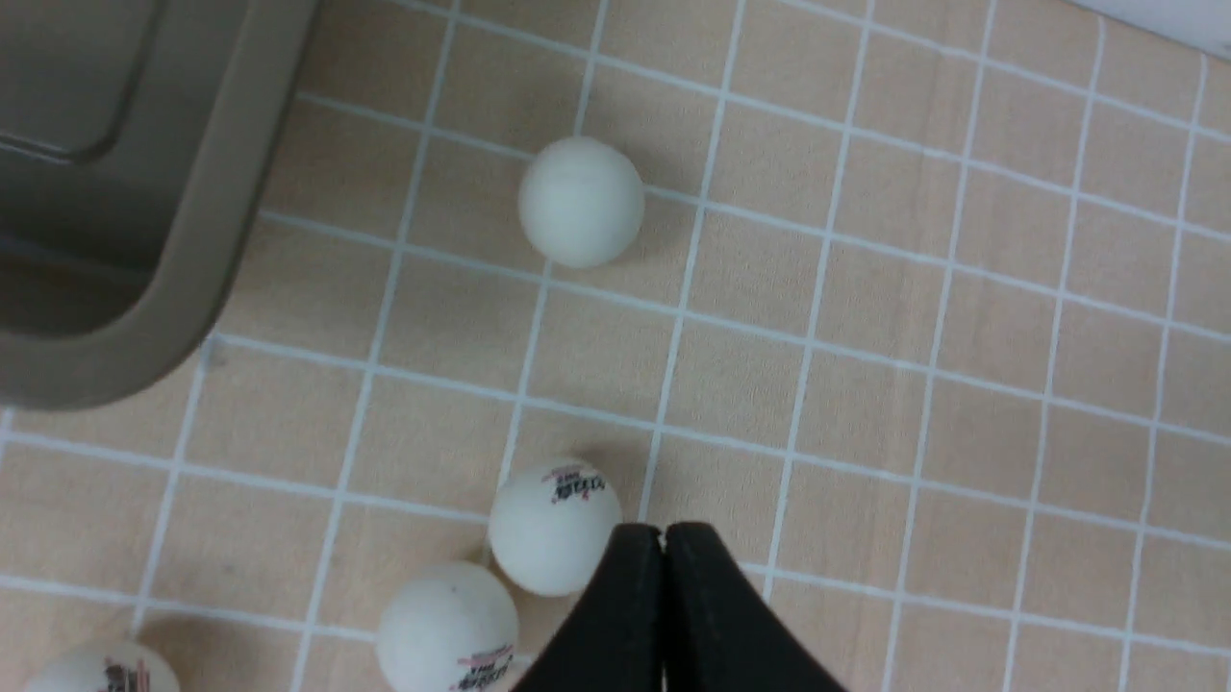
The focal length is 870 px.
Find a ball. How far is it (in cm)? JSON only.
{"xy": [583, 190], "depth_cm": 25.8}
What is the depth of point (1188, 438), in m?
0.341
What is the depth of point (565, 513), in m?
0.248
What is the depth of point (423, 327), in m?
0.282
